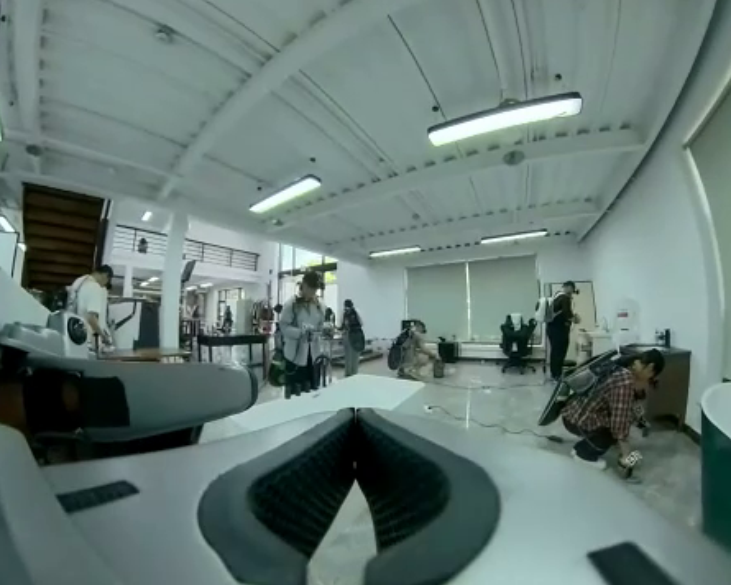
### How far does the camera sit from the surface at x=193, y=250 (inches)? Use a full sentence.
From the viewpoint of this photo, the surface at x=193, y=250 is 190.2 inches away.

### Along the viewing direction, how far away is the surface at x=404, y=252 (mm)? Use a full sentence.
The camera is separated from the surface at x=404, y=252 by 5070 millimetres.

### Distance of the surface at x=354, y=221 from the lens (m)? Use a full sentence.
The surface at x=354, y=221 appears at a camera distance of 4.400 metres.

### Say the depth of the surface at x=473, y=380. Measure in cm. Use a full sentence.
The surface at x=473, y=380 sits 413.3 centimetres from the camera.

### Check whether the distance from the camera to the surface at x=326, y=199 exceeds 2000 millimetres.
Yes.

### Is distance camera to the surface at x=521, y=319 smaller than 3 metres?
No.

